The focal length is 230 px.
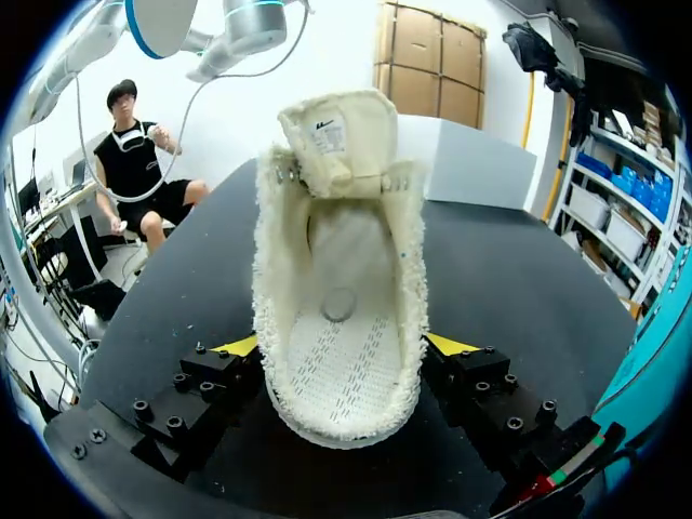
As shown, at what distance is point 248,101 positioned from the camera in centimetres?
112.7

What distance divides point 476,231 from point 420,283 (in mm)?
241

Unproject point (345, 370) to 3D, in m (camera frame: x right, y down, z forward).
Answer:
(-0.001, 0.050, 0.092)

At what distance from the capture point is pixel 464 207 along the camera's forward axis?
36.0 centimetres

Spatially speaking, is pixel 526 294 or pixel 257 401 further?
pixel 526 294

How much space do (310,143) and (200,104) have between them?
5.464 feet

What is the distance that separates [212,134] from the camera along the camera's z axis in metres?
1.212

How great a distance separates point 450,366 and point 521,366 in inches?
3.92

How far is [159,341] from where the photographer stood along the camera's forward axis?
0.361 feet

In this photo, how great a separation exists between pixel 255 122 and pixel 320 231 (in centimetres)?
150.4

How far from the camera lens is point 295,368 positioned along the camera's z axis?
0.301ft

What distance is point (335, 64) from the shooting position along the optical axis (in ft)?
3.460

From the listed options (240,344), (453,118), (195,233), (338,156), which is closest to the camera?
(240,344)

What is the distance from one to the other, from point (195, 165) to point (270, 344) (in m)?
1.789

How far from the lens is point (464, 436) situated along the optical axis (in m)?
0.080

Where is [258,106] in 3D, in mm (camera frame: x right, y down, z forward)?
(-573, -972, 1166)

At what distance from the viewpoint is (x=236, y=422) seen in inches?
2.50

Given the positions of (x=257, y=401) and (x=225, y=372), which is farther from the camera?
(x=257, y=401)

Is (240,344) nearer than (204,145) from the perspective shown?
Yes

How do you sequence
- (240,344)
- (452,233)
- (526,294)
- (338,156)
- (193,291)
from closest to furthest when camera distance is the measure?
1. (240,344)
2. (338,156)
3. (193,291)
4. (526,294)
5. (452,233)

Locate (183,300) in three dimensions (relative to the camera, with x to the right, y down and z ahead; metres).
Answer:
(-0.130, 0.034, 0.144)

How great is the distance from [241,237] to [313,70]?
142.4cm

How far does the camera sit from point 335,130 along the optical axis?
12.4 centimetres
